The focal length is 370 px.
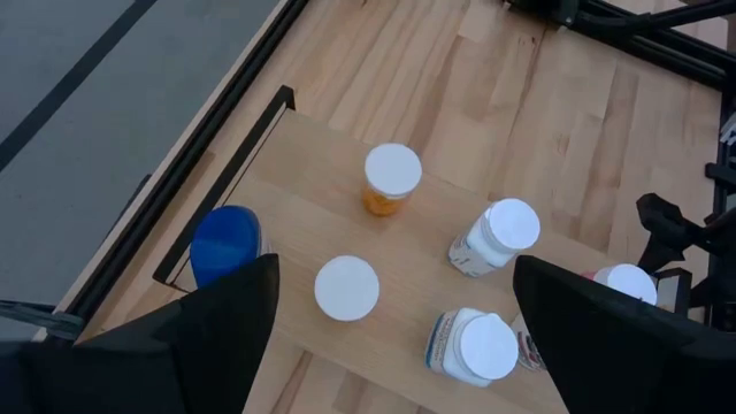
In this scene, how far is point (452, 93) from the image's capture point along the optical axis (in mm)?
592

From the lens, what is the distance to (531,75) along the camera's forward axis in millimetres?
625

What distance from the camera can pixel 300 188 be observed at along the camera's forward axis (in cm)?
34.9

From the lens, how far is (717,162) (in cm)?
61.2

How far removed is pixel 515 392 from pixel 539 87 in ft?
1.64

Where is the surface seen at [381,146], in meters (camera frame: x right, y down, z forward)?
(0.009, -0.051, 0.301)

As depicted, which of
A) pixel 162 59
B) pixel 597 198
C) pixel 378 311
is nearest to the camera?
pixel 378 311

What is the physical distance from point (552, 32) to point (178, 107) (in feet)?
4.41

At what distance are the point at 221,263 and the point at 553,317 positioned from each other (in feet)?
0.62

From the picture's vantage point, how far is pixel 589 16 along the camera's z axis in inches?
26.01

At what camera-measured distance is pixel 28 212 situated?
4.087 ft

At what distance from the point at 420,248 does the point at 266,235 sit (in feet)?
0.46

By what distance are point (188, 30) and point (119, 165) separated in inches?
26.46

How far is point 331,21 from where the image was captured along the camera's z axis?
24.11 inches

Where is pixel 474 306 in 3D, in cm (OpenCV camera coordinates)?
(9.3, 8.6, 33.1)

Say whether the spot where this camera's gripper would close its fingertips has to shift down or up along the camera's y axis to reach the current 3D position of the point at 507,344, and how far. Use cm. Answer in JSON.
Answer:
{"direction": "down", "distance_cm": 6.9}

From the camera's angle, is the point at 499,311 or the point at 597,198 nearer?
the point at 499,311

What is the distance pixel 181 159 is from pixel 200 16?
4.875 feet

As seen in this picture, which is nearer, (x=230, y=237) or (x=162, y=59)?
(x=230, y=237)

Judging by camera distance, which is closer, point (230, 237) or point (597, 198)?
point (230, 237)

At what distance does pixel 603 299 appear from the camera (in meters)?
0.08

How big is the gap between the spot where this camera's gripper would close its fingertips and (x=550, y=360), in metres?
0.04

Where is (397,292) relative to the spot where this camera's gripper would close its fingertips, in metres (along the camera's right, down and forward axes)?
(0.014, 0.053, 0.218)

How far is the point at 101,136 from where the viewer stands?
4.506ft

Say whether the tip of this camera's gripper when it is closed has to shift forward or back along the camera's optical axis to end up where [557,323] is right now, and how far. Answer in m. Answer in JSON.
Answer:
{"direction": "back", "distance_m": 0.022}

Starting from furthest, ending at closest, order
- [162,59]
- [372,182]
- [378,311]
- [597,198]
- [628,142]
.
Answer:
[162,59], [628,142], [597,198], [378,311], [372,182]

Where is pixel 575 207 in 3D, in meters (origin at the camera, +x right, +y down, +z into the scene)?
(0.304, -0.004, 0.549)
